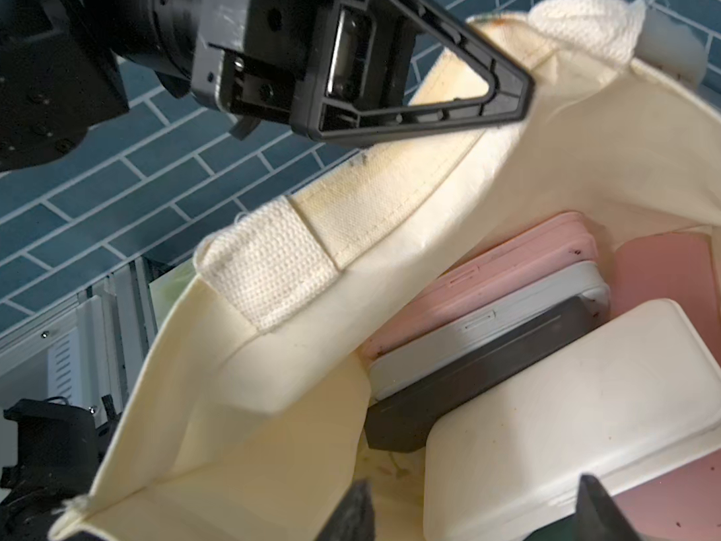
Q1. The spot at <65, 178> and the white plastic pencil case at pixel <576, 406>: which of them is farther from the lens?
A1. the spot at <65, 178>

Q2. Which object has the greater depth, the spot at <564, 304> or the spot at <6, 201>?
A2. the spot at <6, 201>

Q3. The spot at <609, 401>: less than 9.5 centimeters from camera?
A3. no

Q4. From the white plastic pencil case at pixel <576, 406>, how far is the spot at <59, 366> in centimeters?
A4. 61.1 centimeters

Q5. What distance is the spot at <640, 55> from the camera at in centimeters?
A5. 13.3 centimeters

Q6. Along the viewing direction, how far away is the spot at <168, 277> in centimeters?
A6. 62.4 centimeters

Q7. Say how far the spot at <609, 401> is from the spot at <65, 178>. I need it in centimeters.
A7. 60.0 centimeters

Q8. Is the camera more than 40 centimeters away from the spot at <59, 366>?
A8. yes

